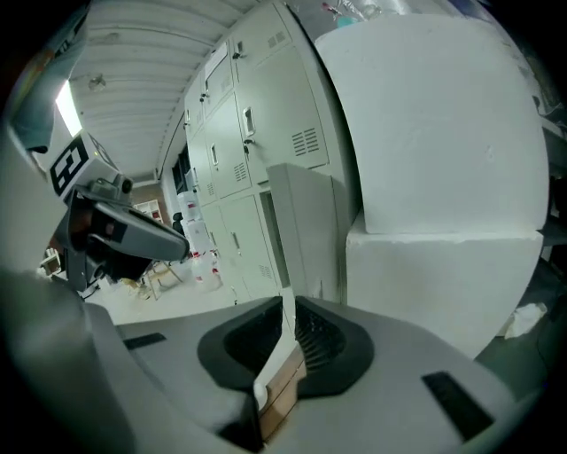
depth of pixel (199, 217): 185.8 centimetres
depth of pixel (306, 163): 33.3 centimetres
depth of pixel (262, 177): 41.8 centimetres
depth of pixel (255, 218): 52.1 centimetres
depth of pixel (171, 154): 241.5 centimetres
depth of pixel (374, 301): 26.6 centimetres
